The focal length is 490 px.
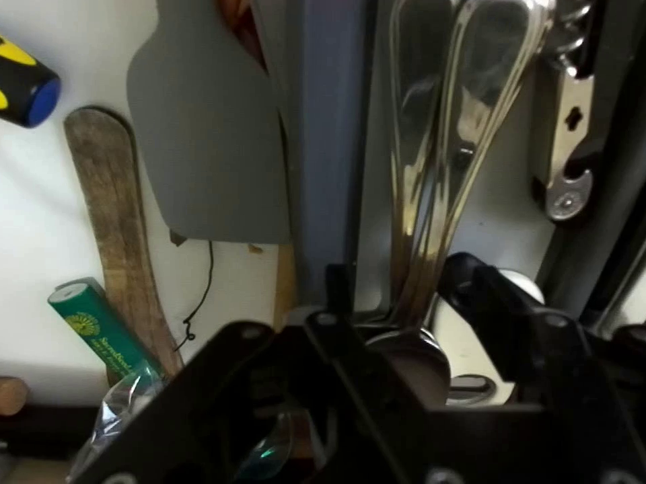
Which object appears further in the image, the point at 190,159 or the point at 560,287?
the point at 560,287

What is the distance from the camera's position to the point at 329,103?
14.2 cm

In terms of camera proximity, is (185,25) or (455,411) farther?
(185,25)

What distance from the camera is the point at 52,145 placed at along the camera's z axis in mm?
204

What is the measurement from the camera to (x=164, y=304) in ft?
0.844

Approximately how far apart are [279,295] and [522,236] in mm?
113

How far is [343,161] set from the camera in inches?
6.24

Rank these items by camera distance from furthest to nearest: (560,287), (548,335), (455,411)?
1. (560,287)
2. (548,335)
3. (455,411)

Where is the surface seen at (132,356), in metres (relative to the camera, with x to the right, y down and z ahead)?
(-0.102, 0.062, 0.264)

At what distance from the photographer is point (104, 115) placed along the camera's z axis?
19.1cm

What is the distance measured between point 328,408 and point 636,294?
0.559 feet

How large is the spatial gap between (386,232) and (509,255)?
5.5 cm

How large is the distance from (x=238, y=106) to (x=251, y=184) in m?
0.031

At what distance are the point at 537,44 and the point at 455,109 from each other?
0.098 ft

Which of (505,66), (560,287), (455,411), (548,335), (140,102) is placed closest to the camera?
(455,411)

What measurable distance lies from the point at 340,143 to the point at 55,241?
16.2cm

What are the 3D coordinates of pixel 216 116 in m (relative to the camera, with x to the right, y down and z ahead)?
(-0.038, -0.045, 0.177)

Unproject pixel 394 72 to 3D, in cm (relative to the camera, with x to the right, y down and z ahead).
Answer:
(2.3, -5.4, 15.7)

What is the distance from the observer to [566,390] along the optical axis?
0.092m

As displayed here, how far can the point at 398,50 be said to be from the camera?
0.152 metres

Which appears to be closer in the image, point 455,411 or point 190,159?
point 455,411

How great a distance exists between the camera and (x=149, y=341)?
271mm

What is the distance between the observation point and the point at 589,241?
197 mm
